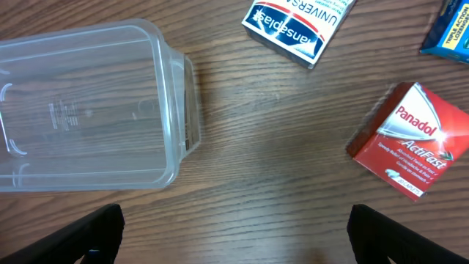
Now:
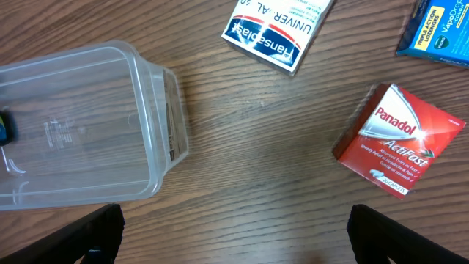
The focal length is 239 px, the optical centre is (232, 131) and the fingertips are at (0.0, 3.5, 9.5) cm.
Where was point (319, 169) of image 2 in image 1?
[330, 166]
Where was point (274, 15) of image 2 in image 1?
[299, 4]
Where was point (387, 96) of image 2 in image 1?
[409, 95]
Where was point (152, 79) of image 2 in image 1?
[172, 64]
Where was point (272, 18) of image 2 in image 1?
[296, 7]
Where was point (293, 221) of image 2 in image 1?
[300, 218]
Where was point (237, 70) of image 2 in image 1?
[253, 60]
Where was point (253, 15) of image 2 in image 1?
[276, 2]
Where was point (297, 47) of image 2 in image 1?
[321, 38]
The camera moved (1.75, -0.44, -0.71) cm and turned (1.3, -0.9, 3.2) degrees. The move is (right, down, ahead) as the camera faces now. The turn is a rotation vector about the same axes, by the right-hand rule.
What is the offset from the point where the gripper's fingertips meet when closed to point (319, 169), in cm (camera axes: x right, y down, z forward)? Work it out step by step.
Same point in image 1: (330, 166)
Lens distortion: small
With the camera's turn undone = (330, 166) rotated by (-1.3, 0.9, -3.2) degrees = (337, 166)
Disparity in x = 337 - 319 = 18 px
Pixels from centre = 337 - 232 = 105 px
Depth = (focal length * move right - pixels from centre * move ahead) / disparity = (239 * 1.75 - 105 * (-0.71)) / 18 = (418.25 - (-74.55)) / 18 = 492.8 / 18 = 27.4 cm
Right of the camera = (x - centre x) * depth / focal length = (319 - 232) * 27.4 / 239 = 10.0 cm
Down from the camera = (y - centre y) * depth / focal length = (169 - 131) * 27.4 / 239 = 4.4 cm
Offset = (right, down, depth) - fingertips = (10.0, 4.4, 27.4) - (0.0, 3.5, 9.5) = (10.0, 0.9, 17.9) cm
Between the fingers? no
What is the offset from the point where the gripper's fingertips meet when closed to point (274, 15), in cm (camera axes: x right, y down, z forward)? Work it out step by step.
Same point in image 1: (299, 4)
Lens distortion: small
With the camera's turn undone = (299, 4) rotated by (-1.3, 0.9, -3.2) degrees = (295, 7)
Disparity in x = 295 - 274 = 21 px
Pixels from centre = 295 - 232 = 63 px
Depth = (focal length * move right - pixels from centre * move ahead) / disparity = (239 * 1.75 - 63 * (-0.71)) / 21 = (418.25 - (-44.73)) / 21 = 462.98 / 21 = 22.0 cm
Right of the camera = (x - centre x) * depth / focal length = (274 - 232) * 22.0 / 239 = 3.9 cm
Down from the camera = (y - centre y) * depth / focal length = (15 - 131) * 22.0 / 239 = -10.7 cm
Offset = (right, down, depth) - fingertips = (3.9, -10.7, 22.0) - (0.0, 3.5, 9.5) = (3.9, -14.2, 12.5) cm
Between the fingers? no
